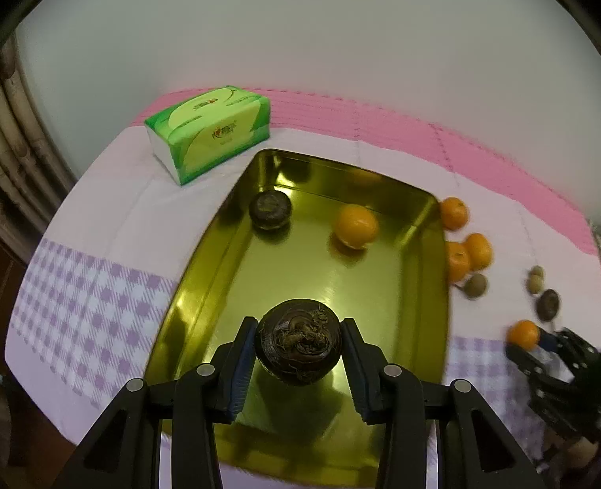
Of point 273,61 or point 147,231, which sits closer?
point 147,231

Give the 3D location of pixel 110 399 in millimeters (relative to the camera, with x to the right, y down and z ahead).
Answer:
(-157, 124, 123)

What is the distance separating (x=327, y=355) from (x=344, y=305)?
3.82 inches

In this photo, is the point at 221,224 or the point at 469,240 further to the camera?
the point at 469,240

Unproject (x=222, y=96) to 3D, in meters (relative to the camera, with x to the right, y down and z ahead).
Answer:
(-0.092, -0.180, 0.245)

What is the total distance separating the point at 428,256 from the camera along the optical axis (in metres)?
0.19

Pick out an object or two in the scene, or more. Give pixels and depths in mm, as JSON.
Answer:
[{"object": "green tissue box", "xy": [210, 130], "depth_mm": 226}, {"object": "dark brown round fruit", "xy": [298, 341], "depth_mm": 93}, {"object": "orange", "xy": [355, 225], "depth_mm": 193}, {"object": "gold tin tray", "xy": [376, 309], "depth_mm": 187}]

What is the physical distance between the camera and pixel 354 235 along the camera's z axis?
19.5 centimetres

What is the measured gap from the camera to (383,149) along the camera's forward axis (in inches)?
12.16

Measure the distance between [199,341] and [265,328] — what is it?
0.09 metres

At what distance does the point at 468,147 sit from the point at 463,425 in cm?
48.7

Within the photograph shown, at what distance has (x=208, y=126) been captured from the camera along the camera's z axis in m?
0.22

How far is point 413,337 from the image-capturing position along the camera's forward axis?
17.4 centimetres

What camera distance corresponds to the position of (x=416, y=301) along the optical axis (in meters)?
0.19

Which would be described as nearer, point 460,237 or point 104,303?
point 104,303

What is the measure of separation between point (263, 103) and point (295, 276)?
0.20 metres

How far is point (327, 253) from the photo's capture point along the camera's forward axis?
211mm

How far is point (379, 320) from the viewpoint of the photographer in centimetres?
18.3
